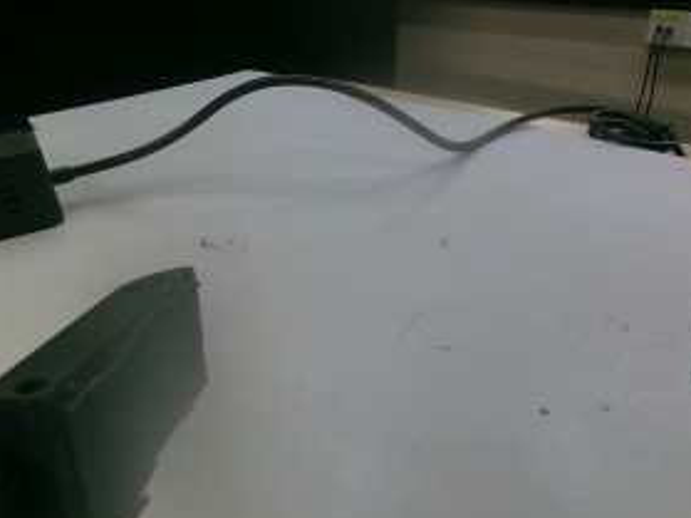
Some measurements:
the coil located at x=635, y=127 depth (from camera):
44.3 centimeters
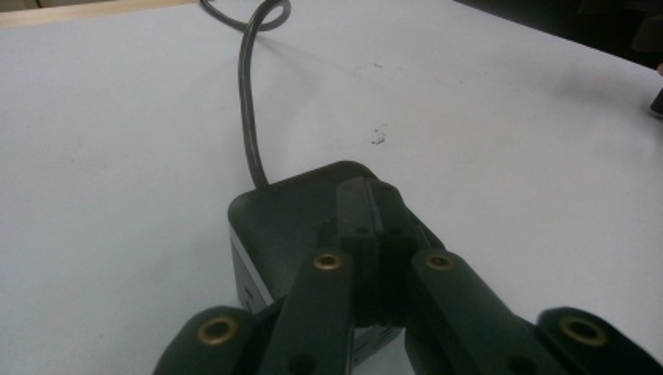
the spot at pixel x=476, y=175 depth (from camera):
24.3 centimeters
